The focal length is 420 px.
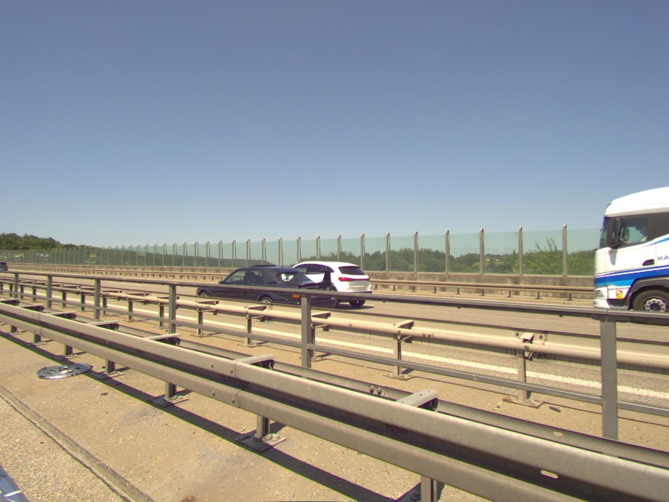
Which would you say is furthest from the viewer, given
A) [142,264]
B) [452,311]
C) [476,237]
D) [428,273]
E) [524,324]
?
[142,264]

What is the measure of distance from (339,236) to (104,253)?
3928 centimetres

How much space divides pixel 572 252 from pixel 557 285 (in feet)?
6.93

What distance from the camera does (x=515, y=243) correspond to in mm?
22623

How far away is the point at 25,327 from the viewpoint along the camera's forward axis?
300 inches

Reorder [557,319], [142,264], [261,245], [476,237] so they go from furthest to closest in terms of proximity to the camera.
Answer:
1. [142,264]
2. [261,245]
3. [476,237]
4. [557,319]

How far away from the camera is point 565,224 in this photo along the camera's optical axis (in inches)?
830

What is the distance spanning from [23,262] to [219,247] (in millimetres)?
61669

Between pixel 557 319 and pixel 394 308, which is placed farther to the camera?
pixel 557 319

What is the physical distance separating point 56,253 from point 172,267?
118 feet

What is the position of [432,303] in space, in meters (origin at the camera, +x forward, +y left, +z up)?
(7.66, -1.75, -0.92)

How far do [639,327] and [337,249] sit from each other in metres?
20.4

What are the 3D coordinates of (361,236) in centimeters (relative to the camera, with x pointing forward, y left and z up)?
(2857, -182, 96)

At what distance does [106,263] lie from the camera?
173 ft

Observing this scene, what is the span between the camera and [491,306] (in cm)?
758

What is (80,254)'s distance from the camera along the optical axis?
5916 cm

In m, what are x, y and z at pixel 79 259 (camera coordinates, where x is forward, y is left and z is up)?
(59.23, 37.54, -1.18)

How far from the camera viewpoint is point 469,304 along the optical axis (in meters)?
7.28

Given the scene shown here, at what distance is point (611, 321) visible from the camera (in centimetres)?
1204

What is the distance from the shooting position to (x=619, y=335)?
9.32m

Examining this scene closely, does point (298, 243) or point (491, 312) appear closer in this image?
point (491, 312)

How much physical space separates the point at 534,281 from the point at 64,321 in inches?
817

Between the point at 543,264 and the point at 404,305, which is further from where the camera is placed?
the point at 543,264
